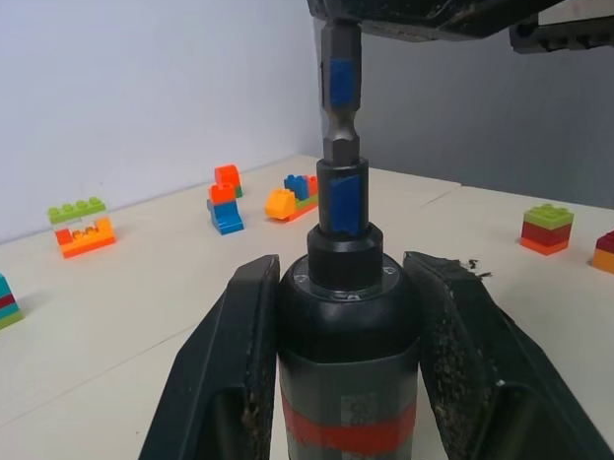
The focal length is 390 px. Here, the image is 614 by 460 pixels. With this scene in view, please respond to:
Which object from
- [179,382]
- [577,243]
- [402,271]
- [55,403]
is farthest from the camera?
[577,243]

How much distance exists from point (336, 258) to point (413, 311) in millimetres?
20

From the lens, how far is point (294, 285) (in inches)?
3.36

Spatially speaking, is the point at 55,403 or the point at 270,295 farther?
the point at 55,403

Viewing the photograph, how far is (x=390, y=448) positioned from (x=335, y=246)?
47 millimetres

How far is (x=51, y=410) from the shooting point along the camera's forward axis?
24.7 centimetres

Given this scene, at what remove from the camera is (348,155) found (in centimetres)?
7.7

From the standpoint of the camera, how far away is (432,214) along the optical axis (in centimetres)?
47.0

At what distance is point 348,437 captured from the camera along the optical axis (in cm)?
8.2

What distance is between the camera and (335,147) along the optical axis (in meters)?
0.08

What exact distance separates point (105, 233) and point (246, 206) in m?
0.19

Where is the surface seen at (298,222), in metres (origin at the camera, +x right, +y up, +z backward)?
(-0.011, 0.010, -0.492)

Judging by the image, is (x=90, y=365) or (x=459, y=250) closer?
(x=90, y=365)

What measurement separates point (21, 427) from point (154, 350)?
0.09 metres

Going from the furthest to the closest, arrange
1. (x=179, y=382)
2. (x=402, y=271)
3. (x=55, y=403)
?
1. (x=55, y=403)
2. (x=402, y=271)
3. (x=179, y=382)

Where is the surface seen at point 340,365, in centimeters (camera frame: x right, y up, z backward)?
(0.7, -2.7, -7.7)

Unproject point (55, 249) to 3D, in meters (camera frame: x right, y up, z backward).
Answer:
(-0.323, -0.026, -0.496)

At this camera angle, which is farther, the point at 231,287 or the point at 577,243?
the point at 577,243

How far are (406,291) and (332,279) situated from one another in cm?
1.6

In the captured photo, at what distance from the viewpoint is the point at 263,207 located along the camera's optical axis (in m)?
0.55

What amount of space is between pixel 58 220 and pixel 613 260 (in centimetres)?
56.6

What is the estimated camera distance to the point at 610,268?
12.56 inches

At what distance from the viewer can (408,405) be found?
0.09 metres
